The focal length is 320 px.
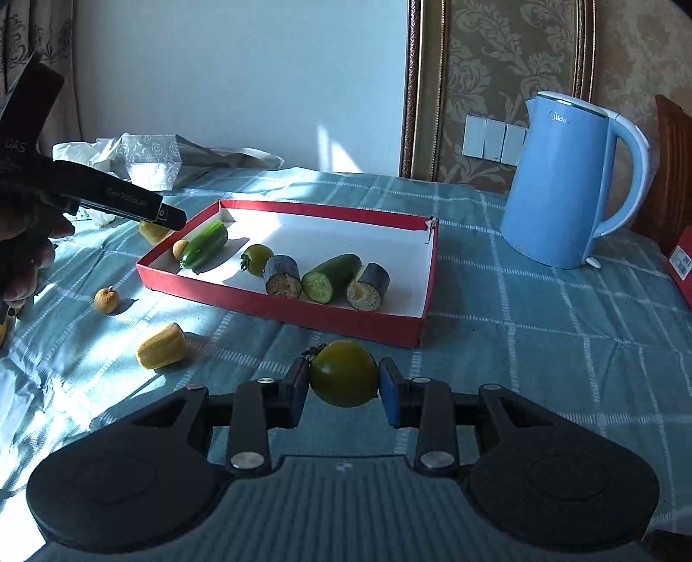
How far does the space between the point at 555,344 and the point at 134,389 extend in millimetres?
389

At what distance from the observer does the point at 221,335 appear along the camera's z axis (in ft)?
0.911

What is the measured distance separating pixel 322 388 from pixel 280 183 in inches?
20.47

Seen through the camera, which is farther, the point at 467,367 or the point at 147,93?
the point at 147,93

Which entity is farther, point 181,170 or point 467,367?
point 181,170

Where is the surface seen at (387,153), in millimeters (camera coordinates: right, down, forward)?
(106, -324, 728)

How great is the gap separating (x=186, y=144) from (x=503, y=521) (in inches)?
27.19

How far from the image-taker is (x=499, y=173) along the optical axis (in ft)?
2.009

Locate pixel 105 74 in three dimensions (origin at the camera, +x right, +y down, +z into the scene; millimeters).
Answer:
(-846, -760, 720)

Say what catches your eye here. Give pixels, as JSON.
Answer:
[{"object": "wooden chair", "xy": [675, 164]}]

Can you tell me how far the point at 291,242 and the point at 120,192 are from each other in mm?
255

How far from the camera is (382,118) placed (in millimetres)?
678

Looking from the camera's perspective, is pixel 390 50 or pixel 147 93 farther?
pixel 147 93

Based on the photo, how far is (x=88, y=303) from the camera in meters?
0.297

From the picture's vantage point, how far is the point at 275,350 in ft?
0.873

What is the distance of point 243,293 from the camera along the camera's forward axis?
280mm

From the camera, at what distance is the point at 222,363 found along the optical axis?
25.2 centimetres

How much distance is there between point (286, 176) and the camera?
0.614m
